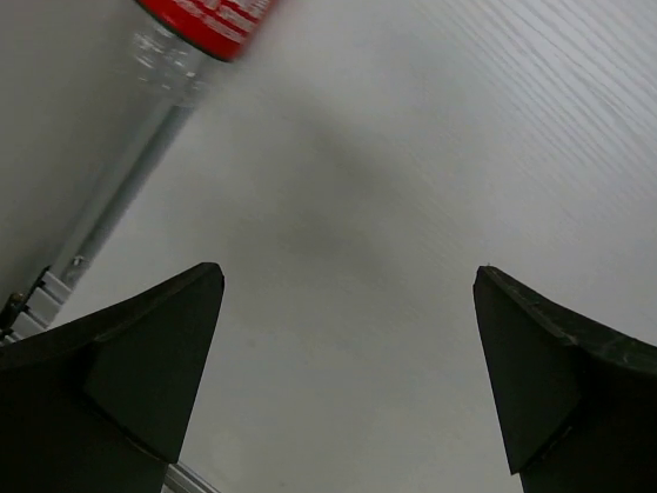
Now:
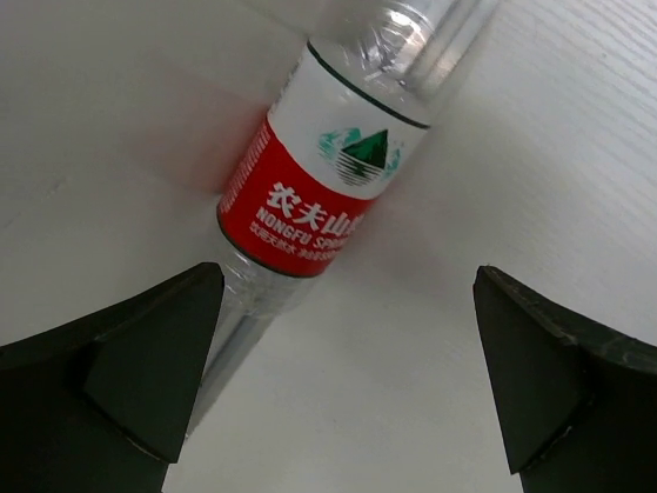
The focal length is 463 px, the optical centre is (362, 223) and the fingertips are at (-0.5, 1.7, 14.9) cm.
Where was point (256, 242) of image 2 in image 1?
[165, 2]
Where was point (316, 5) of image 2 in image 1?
out of view
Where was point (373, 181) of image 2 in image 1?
out of view
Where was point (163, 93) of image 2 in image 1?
out of view
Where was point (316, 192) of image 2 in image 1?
out of view
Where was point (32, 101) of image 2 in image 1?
out of view
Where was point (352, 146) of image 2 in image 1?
out of view
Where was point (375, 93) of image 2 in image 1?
out of view
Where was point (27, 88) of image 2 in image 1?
out of view
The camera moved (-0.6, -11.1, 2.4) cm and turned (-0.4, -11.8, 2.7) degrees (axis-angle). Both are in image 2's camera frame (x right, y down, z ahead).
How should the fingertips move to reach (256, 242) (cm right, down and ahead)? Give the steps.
Same point in image 1: (165, 2)
Lens distortion: small
Corrected for the turn = (165, 2) rotated by (0.4, 11.8, -2.7) degrees = (260, 19)
Parallax in y = 19 - 242 = -223 px
Pixels from centre = 19 - 223 = -204 px
Depth = (focal length * move down - pixels from centre * move ahead) / parallax = (463 * (-11.1) - (-204) * 2.4) / (-223) = (-5139.3 - (-489.6)) / (-223) = -4649.7 / (-223) = 20.9 cm
Right of the camera = (x - centre x) * depth / focal length = (256 - 362) * 20.9 / 463 = -4.8 cm
Down from the camera = (y - centre y) * depth / focal length = (242 - 223) * 20.9 / 463 = 0.9 cm
Offset = (right, down, depth) - fingertips = (-4.8, 0.9, 20.9) - (-0.5, 1.7, 14.9) = (-4.3, -0.8, 6.0) cm
Between the fingers? no
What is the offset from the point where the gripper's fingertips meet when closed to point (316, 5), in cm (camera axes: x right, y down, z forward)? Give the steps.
Same point in image 1: out of view, so can't triangulate
Depth ≈ 20.1 cm
Right of the camera = (x - centre x) * depth / focal length = (316 - 362) * 20.1 / 463 = -2.0 cm
Down from the camera = (y - centre y) * depth / focal length = (5 - 223) * 20.1 / 463 = -9.5 cm
Offset = (right, down, depth) - fingertips = (-2.0, -9.5, 20.1) - (-0.5, 1.7, 14.9) = (-1.5, -11.2, 5.2) cm
Between the fingers? no
